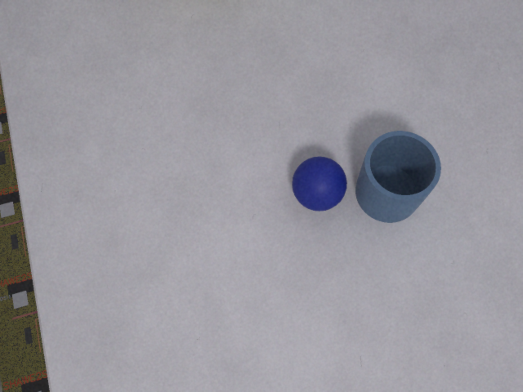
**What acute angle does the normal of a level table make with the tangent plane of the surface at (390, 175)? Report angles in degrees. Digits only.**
90

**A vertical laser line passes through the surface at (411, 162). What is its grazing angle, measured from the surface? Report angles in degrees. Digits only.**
2

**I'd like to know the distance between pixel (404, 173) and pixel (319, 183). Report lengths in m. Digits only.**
0.081

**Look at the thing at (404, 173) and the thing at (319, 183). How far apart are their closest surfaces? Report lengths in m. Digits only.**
0.009

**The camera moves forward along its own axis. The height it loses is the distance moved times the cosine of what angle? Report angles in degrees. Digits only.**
21

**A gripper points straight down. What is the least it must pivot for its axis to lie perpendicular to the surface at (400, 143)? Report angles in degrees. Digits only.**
89

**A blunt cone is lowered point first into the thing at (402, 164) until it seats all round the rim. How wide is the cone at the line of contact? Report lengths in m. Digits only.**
0.044

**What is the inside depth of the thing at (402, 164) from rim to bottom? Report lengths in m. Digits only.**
0.049

